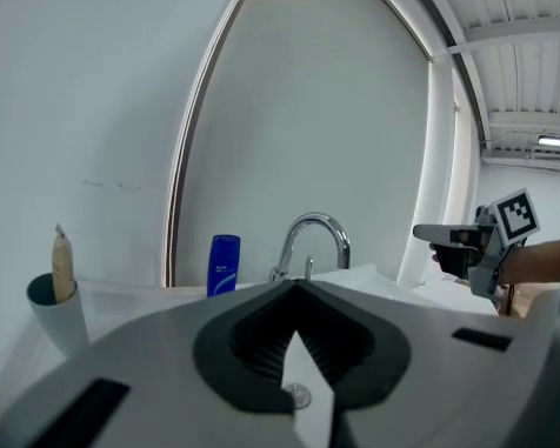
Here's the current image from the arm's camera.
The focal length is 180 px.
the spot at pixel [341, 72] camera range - 53 centimeters
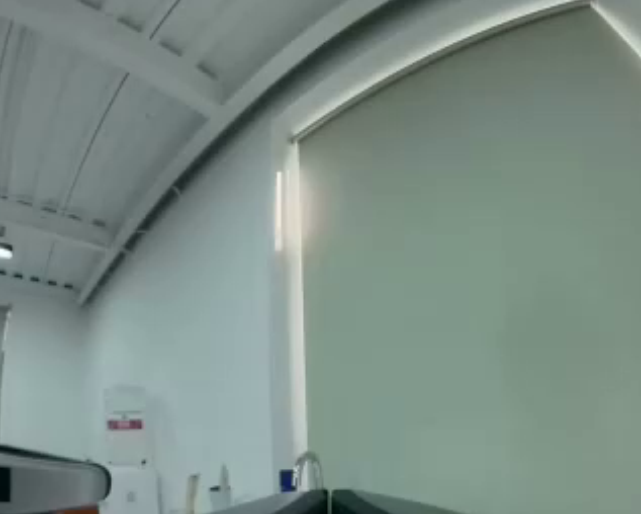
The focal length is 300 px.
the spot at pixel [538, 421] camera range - 58 centimeters
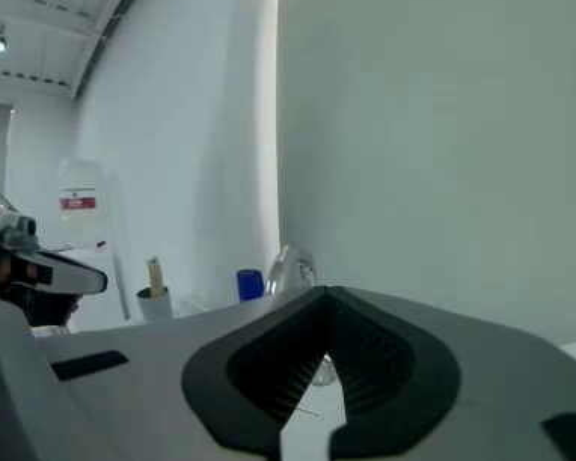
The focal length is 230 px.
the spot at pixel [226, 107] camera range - 50 centimeters
